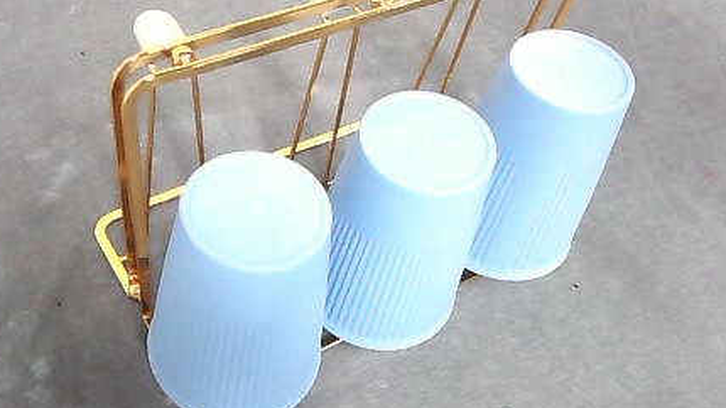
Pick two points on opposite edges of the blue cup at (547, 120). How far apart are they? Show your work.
Physical span ~ 12.6 cm
Edges: (484, 275), (582, 36)
Span in the image = sqrt((582 - 484)**2 + (275 - 36)**2) = 258 px
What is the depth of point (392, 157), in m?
0.30
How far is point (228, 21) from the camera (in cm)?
54.7
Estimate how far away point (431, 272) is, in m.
0.33
